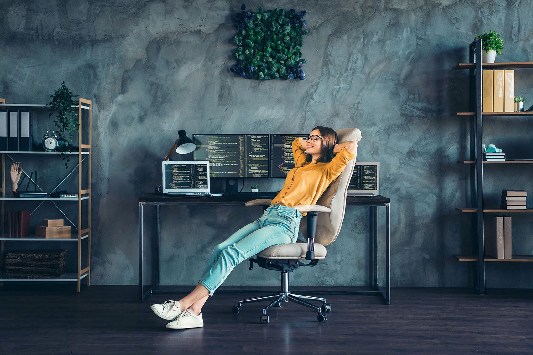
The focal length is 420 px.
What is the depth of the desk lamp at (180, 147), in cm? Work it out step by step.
Edges: (183, 129), (167, 160)
Physical size ~ 29.3 cm
Size in the image = sqrt((183 - 167)**2 + (160 - 129)**2) = 35 px
Depth = focal length * physical size / size in the image = 420 * 29.3 / 35 = 351.6 cm
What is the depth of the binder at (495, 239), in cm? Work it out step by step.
Edges: (493, 215), (494, 258)
Physical size ~ 35.2 cm
Size in the image = sqrt((494 - 493)**2 + (258 - 215)**2) = 43 px
Depth = focal length * physical size / size in the image = 420 * 35.2 / 43 = 343.8 cm
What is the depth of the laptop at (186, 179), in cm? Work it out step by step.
Edges: (162, 177), (209, 177)
Physical size ~ 39.5 cm
Size in the image = 209 - 162 = 47 px
Depth = focal length * physical size / size in the image = 420 * 39.5 / 47 = 353.0 cm
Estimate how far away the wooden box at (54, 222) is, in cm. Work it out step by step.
Edges: (42, 223), (63, 222)
Physical size ~ 18.3 cm
Size in the image = sqrt((63 - 42)**2 + (223 - 222)**2) = 21 px
Depth = focal length * physical size / size in the image = 420 * 18.3 / 21 = 366.0 cm
